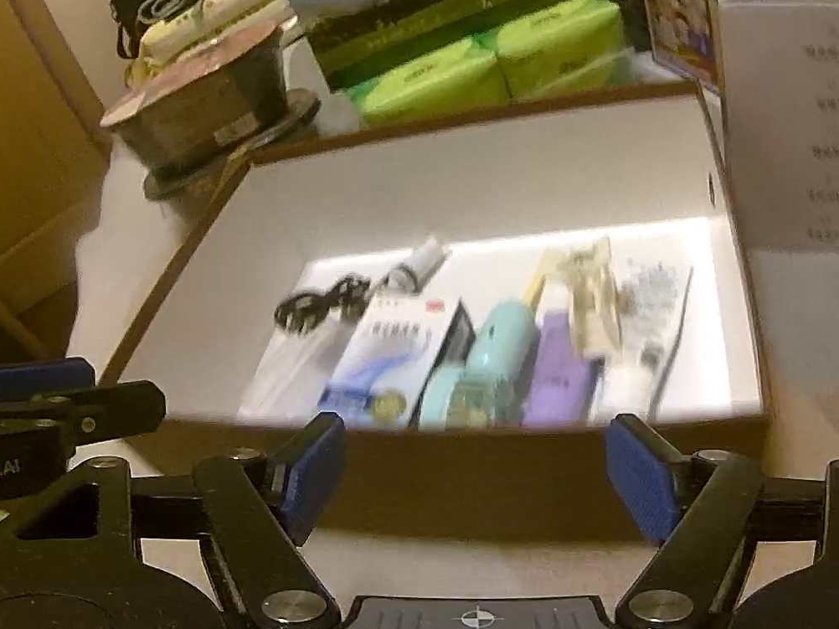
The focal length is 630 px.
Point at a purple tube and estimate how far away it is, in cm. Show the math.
Location: (563, 378)
Opposite edges: (534, 366), (594, 378)
Apparent size = sqrt((594 - 534)^2 + (378 - 366)^2) = 61 px
Actual size ≈ 3.6 cm
Distance = focal length * actual size / apparent size = 630 * 3.6 / 61 = 37.2 cm
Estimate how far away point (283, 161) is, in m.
0.463
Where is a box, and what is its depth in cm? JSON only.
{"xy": [829, 23], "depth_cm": 27.9}
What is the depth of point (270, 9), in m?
1.027
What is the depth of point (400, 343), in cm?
38.0
